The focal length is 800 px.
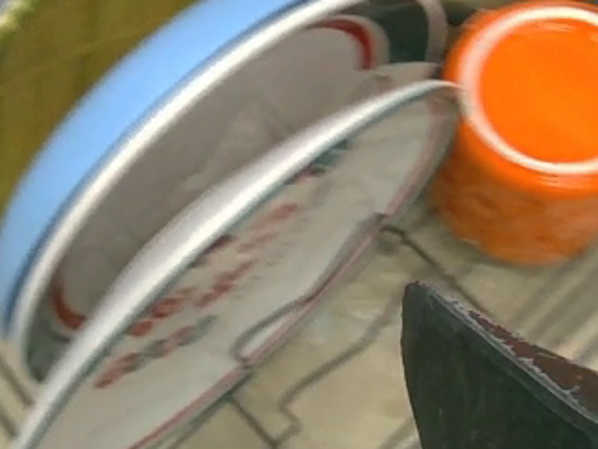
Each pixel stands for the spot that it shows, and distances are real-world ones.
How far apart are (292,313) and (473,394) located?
23.2 cm

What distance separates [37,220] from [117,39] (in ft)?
0.343

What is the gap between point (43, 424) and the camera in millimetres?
202

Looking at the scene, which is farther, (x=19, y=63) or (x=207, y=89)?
(x=19, y=63)

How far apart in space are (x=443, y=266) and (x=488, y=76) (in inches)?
4.69

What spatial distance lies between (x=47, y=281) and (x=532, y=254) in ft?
0.722

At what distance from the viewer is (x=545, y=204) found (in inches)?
12.19

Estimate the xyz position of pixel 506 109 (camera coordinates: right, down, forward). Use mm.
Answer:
(76, -43, 307)

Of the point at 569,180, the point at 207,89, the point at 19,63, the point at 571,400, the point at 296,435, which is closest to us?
the point at 571,400

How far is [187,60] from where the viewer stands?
0.705 ft

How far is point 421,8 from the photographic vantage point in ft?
0.903

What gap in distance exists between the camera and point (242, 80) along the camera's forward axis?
219mm

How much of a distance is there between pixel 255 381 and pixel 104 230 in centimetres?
18.5

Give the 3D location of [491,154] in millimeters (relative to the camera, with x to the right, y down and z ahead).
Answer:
(70, -26, 303)

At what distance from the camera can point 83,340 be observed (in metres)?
0.196

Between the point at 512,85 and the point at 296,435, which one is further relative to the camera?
the point at 296,435

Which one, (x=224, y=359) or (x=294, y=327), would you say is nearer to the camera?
(x=224, y=359)

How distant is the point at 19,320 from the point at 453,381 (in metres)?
0.148

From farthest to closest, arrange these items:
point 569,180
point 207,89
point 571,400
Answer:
point 569,180 > point 207,89 > point 571,400

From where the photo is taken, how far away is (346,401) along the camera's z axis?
1.278ft

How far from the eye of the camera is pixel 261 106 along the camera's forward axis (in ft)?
0.756

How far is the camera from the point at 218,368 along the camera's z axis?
330 millimetres

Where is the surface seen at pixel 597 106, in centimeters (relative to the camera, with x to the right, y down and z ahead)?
(10.8, -4.4, 30.5)
